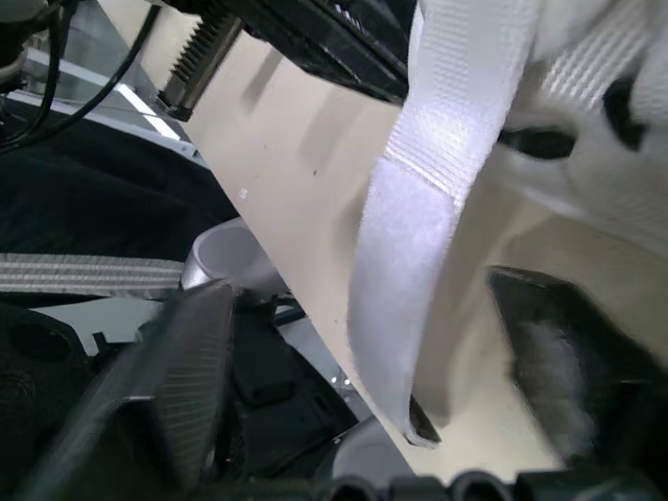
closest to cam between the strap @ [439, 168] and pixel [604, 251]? Closer: the strap @ [439, 168]
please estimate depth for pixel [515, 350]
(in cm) 9.0cm or so.
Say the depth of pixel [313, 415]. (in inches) It's roughly 12.0in from the lens.
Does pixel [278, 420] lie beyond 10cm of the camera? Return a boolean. True
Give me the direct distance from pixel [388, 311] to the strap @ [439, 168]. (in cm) My estimate is 3.1cm.
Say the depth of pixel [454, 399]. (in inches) The camera is 4.9in from pixel [454, 399].
